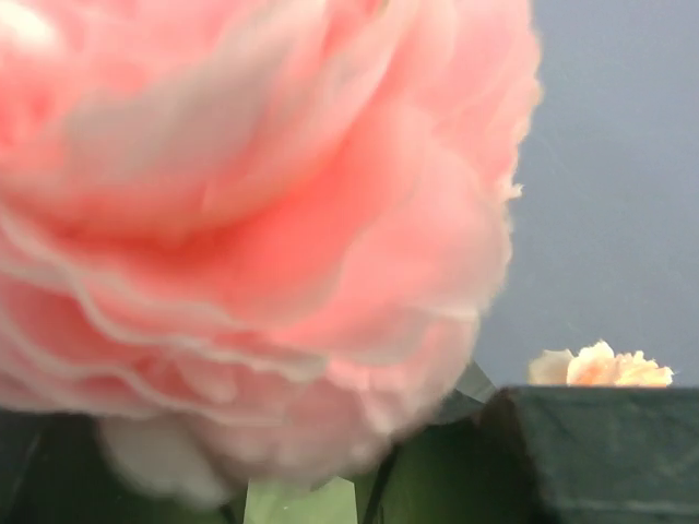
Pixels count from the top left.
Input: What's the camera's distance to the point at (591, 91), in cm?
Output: 53.3 centimeters.
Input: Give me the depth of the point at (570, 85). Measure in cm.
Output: 54.5 centimeters.
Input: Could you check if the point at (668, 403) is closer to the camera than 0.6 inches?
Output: No.
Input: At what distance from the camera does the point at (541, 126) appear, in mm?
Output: 577 millimeters.
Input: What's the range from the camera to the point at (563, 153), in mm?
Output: 570 millimeters.
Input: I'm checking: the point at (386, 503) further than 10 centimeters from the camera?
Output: No.
